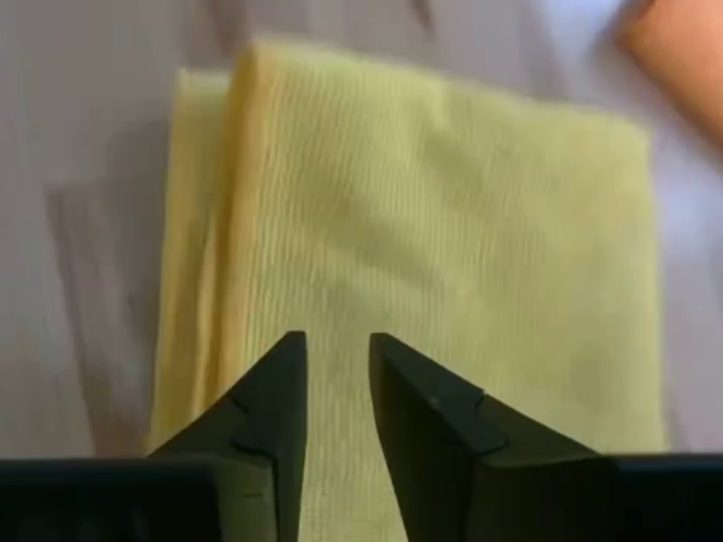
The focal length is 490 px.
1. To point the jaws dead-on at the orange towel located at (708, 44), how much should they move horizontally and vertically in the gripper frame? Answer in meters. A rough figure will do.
0.13 m right, then 0.07 m up
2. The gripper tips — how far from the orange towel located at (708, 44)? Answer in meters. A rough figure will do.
0.18 m
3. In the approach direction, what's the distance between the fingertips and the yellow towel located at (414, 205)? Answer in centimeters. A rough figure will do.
4 cm
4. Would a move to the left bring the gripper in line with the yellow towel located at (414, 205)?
no
